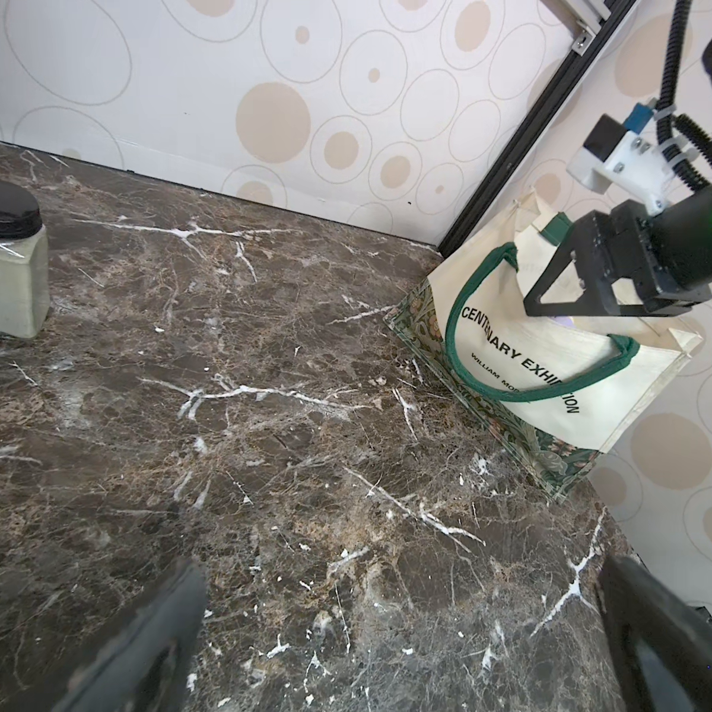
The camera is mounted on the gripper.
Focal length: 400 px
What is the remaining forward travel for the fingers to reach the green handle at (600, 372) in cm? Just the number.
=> 28.4
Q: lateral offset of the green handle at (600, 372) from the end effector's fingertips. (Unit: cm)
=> right 20.1
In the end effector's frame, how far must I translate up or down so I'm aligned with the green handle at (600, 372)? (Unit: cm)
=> down 10.5
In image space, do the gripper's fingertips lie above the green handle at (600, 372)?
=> no
